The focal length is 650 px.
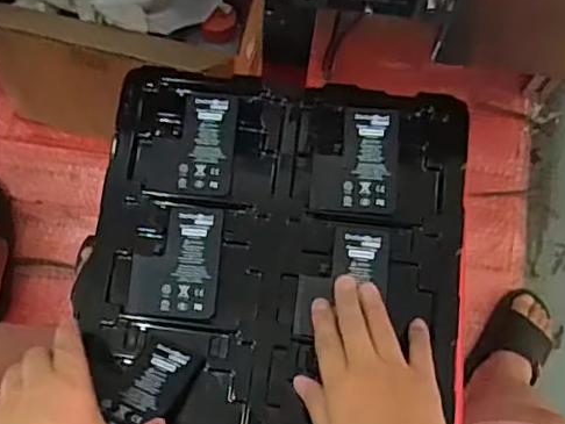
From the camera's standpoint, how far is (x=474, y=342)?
993mm

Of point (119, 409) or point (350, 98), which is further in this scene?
point (350, 98)

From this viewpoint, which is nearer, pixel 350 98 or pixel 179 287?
pixel 179 287

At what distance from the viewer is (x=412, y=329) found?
47.7 centimetres

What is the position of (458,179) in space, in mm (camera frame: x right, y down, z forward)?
(136, -24, 527)

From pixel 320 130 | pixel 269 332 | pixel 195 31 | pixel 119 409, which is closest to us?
pixel 119 409

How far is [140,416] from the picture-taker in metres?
0.418

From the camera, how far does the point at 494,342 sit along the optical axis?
98.9 centimetres

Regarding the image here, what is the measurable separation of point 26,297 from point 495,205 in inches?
29.62

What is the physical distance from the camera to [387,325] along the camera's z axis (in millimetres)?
458

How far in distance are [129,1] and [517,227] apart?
670 millimetres

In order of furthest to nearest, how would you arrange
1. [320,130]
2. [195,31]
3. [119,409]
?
[195,31], [320,130], [119,409]

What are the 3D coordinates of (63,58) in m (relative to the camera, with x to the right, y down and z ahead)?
(-0.287, -0.199, 0.849)

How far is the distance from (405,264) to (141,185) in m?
0.213

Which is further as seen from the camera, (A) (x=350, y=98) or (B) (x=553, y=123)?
(B) (x=553, y=123)

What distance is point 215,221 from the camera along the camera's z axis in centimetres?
50.6

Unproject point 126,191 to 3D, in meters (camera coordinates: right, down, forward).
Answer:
(-0.123, -0.016, 0.504)

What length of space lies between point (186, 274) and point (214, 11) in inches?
17.14

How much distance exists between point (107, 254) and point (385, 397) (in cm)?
23.2

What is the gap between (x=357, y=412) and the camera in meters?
0.403

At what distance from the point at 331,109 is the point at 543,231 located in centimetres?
64.5

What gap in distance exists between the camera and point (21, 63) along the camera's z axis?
2.853 ft

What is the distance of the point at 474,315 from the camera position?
3.307 feet
